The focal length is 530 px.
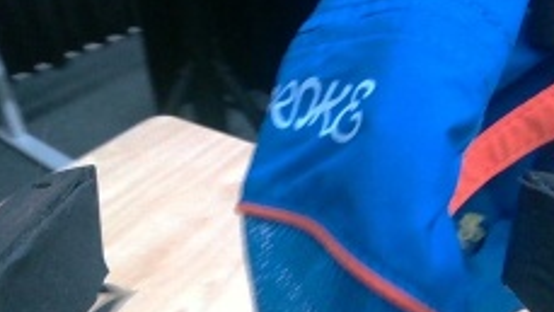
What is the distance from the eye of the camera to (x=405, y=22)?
4.01 inches

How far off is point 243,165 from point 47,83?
1.950 meters

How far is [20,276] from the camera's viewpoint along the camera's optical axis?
0.070 meters

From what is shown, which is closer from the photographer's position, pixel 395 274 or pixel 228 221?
pixel 395 274

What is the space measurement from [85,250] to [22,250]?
2.1 cm

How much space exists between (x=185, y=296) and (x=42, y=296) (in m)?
0.350

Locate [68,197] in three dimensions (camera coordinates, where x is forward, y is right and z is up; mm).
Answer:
(86, -35, -7)

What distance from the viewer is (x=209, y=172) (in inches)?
21.92

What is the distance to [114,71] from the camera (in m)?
2.317

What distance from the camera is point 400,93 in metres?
0.095

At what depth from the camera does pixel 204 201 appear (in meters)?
0.514

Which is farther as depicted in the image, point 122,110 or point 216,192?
point 122,110

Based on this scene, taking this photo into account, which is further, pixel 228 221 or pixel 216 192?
pixel 216 192

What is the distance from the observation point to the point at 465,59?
0.330 ft

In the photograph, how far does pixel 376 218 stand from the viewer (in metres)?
0.091

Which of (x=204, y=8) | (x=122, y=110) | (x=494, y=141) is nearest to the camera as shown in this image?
(x=494, y=141)

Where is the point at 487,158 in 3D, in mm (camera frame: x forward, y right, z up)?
(139, 55, -1)

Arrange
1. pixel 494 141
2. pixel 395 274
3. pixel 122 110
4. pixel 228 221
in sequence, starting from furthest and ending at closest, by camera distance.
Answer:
pixel 122 110, pixel 228 221, pixel 494 141, pixel 395 274

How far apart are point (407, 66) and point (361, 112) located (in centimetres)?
1.2

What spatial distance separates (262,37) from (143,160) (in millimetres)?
1128

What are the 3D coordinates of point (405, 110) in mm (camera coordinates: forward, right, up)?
(95, 23, 8)

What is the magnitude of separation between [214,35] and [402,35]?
1.499m

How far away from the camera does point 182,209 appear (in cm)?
50.6
